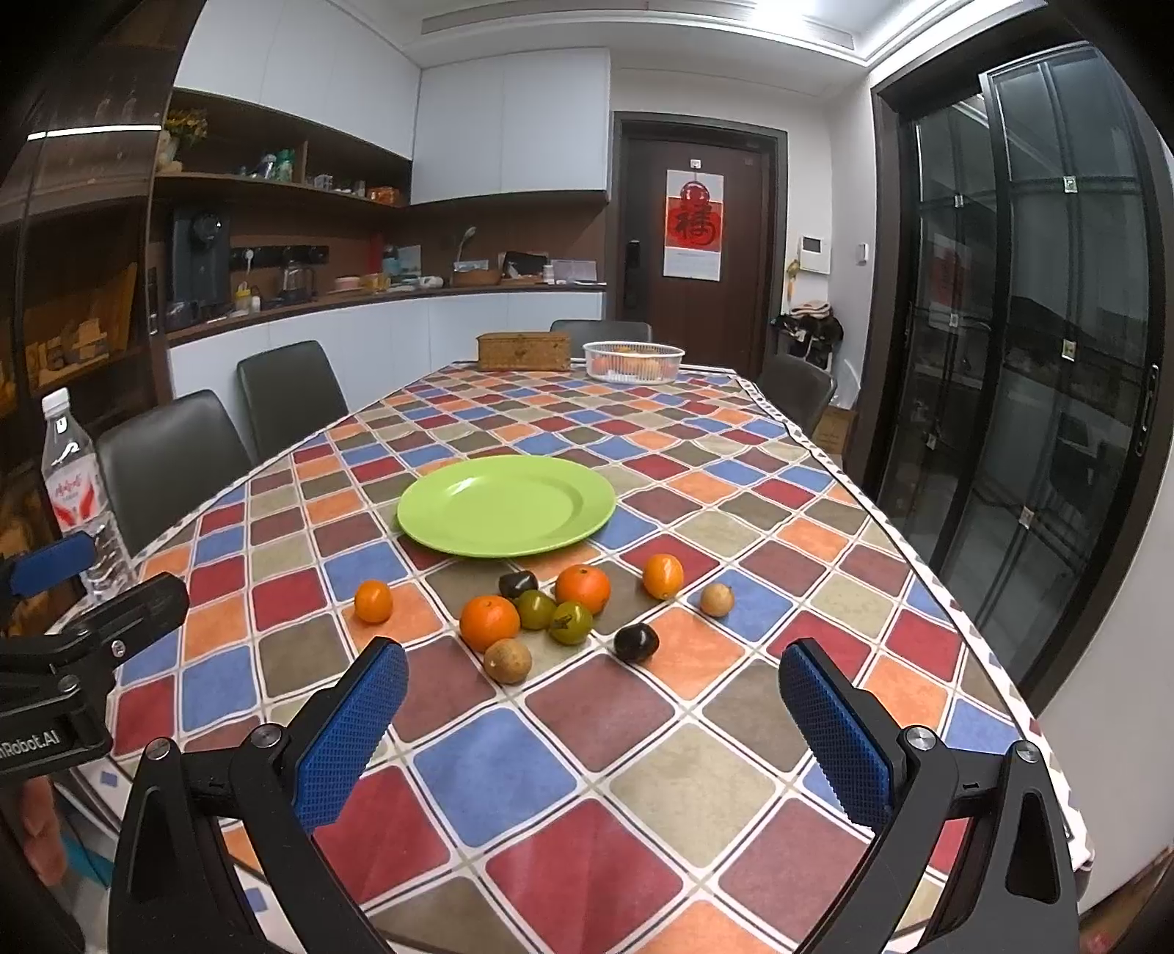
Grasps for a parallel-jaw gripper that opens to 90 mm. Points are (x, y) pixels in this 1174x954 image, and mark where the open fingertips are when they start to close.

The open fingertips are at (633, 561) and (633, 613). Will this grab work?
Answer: No

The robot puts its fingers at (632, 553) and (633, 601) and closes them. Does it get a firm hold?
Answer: No

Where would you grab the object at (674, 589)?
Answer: [[629, 582], [693, 591]]

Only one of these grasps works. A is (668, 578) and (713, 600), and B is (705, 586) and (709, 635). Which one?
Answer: B

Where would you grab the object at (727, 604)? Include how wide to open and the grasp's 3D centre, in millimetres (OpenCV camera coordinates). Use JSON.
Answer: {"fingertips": [[690, 597], [740, 620]], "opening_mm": 44, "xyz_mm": [90, 77, 326]}

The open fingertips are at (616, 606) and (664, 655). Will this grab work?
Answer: No

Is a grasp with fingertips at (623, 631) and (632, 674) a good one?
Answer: Yes

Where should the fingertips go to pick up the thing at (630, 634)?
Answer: [[619, 623], [666, 677]]

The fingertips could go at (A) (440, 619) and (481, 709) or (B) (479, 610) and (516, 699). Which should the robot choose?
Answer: B

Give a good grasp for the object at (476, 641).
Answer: [[443, 628], [558, 674]]

